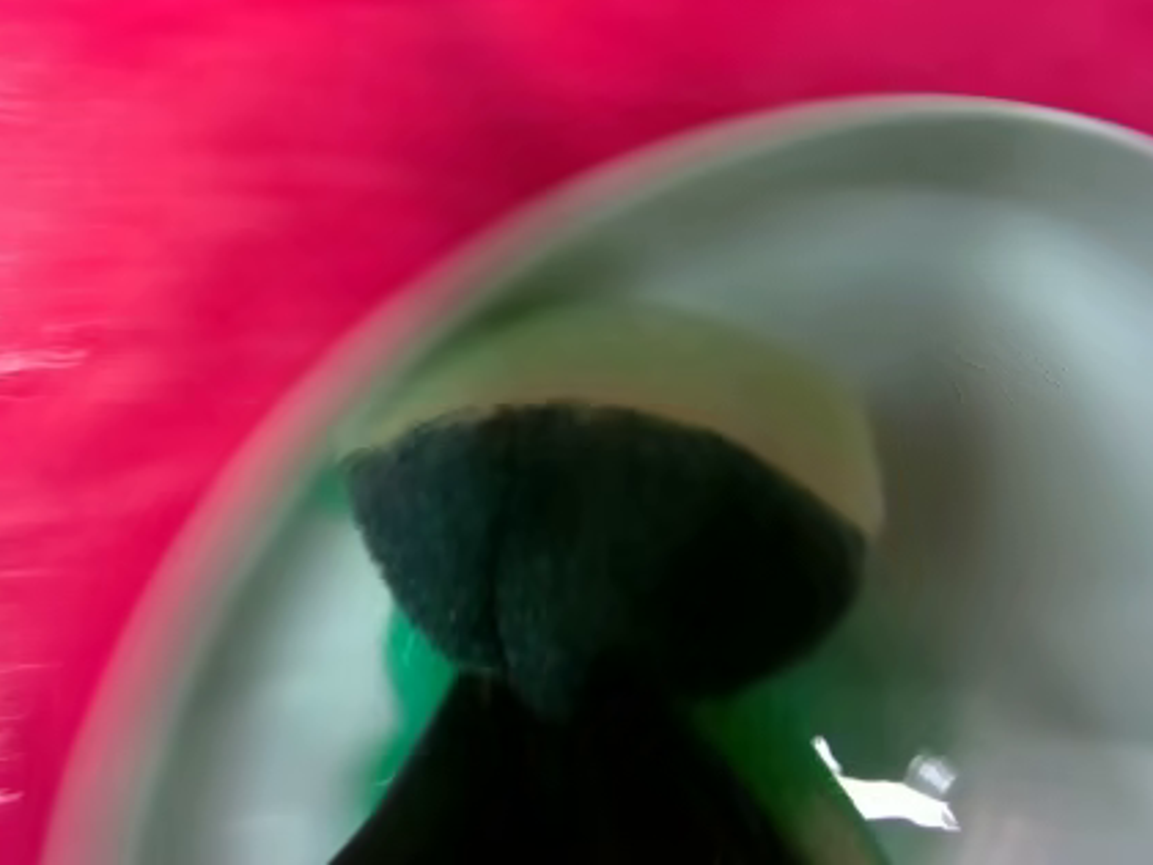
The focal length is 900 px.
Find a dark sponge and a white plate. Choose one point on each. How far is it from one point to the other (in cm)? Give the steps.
Dark sponge: pixel (531, 550), depth ≈ 9.6 cm
White plate: pixel (1146, 580), depth ≈ 12.9 cm
Gap in the image plane ≈ 9.0 cm
Depth gap = 12.9 - 9.6 = 3.3 cm
Total distance = √(gap in the image plane² + depth gap²) = √(9.0² + 3.3²) = 9.6 cm
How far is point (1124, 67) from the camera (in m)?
0.122
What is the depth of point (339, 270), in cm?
9.8
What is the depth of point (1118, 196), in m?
0.122
